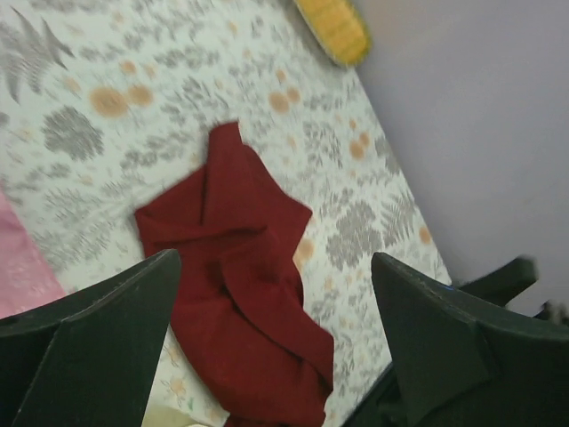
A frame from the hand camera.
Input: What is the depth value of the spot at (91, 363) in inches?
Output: Somewhere near 3.1 inches.
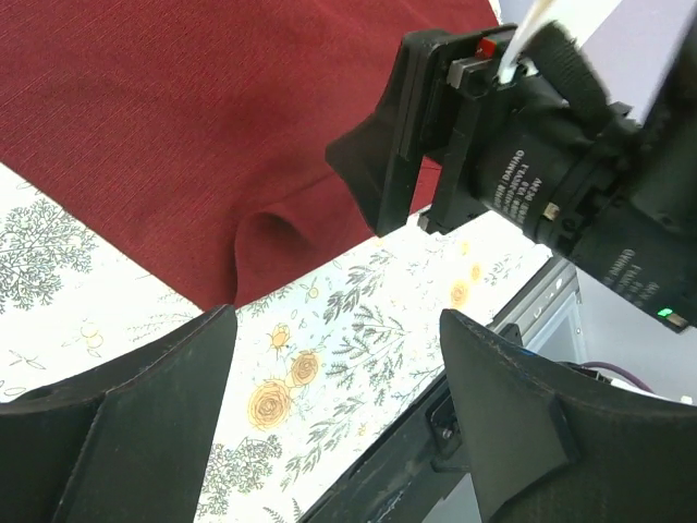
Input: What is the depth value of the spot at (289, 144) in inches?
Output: Somewhere near 13.6 inches.
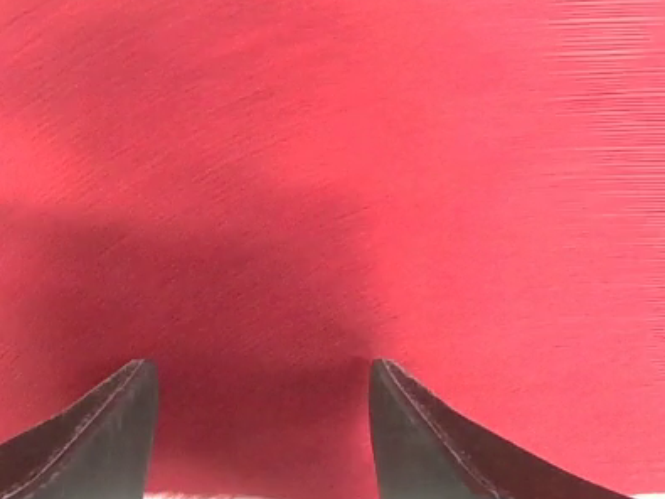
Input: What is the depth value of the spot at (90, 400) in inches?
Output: Somewhere near 4.4 inches.
